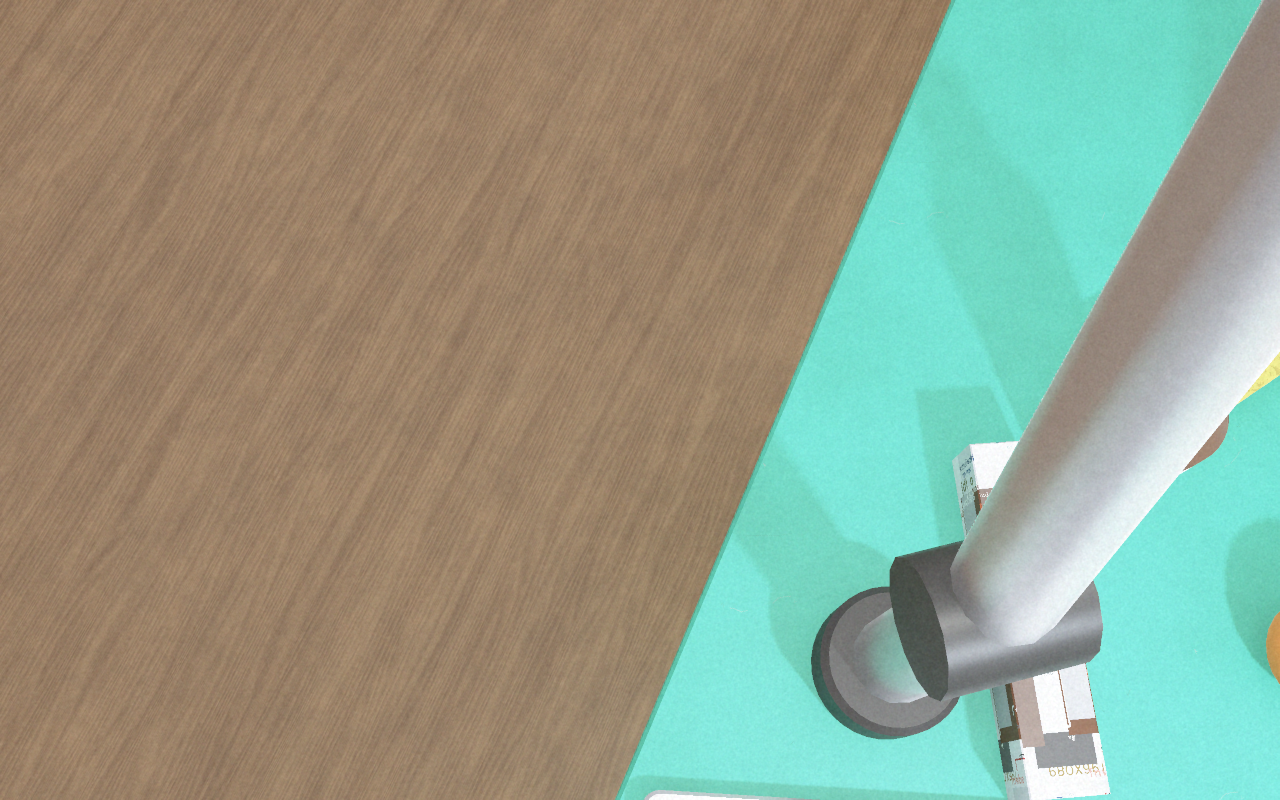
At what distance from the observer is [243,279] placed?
5.568ft

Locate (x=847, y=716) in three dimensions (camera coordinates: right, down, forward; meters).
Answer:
(0.110, 0.168, 0.691)

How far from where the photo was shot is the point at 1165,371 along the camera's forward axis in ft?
1.11

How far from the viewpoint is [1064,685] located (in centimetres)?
69.6

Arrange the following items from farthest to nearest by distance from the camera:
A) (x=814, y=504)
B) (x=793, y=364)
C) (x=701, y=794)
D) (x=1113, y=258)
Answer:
(x=793, y=364), (x=1113, y=258), (x=814, y=504), (x=701, y=794)

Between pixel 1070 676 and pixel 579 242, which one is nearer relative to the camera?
pixel 1070 676

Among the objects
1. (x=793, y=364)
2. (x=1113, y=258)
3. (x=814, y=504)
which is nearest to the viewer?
(x=814, y=504)

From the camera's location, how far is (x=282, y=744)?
59.73 inches

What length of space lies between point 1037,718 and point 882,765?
87 mm

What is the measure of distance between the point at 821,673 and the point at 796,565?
0.07m

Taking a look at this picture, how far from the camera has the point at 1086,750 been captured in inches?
27.02

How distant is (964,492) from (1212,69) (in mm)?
357

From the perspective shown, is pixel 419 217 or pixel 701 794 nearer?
pixel 701 794

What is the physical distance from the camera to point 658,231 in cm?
175.4

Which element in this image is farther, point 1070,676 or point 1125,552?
point 1125,552

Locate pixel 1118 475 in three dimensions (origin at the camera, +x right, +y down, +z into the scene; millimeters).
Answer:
(142, 22, 385)

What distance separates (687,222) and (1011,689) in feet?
3.76

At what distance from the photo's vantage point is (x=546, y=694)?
5.094 feet

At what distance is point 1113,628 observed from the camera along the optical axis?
2.444ft

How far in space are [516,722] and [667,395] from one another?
0.45 metres

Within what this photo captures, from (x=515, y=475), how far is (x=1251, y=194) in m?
1.39

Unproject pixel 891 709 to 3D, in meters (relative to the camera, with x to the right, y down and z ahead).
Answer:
(0.133, 0.164, 0.688)

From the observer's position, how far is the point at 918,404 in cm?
78.1
